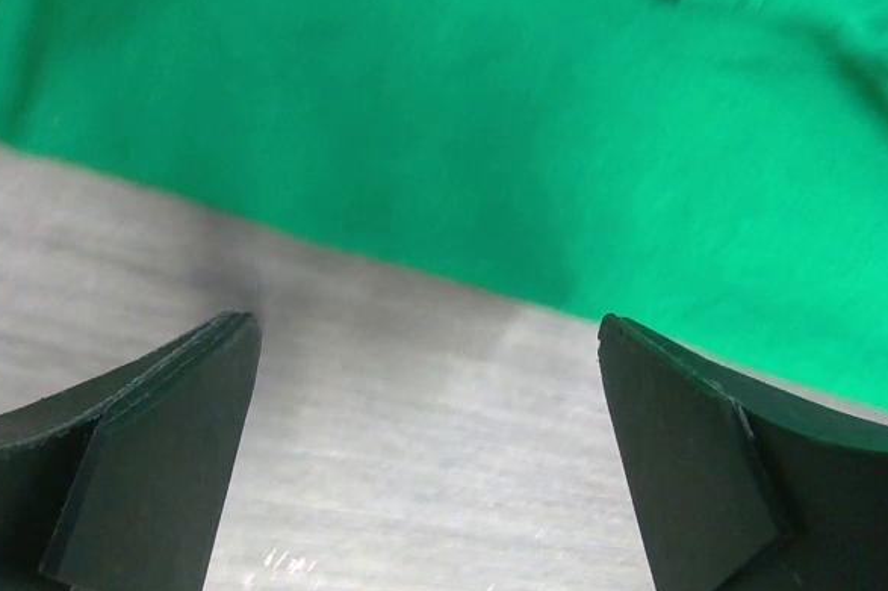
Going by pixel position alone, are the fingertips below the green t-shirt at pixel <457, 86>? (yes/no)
Yes
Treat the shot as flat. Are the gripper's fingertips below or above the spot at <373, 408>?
Above
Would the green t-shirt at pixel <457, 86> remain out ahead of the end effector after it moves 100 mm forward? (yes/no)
No
